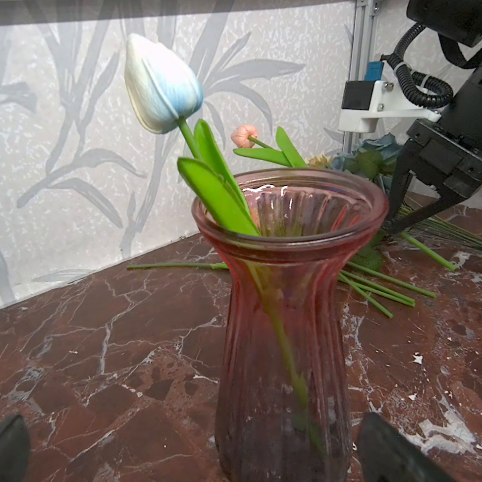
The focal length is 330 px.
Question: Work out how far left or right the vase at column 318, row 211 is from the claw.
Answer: It's 8 cm right.

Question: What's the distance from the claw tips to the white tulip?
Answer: Roughly 13 cm.

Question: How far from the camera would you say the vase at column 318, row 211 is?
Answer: It's 21 cm away.

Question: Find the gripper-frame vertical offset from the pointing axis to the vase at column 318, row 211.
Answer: That's 1 cm up, gripper frame.

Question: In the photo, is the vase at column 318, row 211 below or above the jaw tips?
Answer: The vase at column 318, row 211 appears above the jaw tips in the photo.

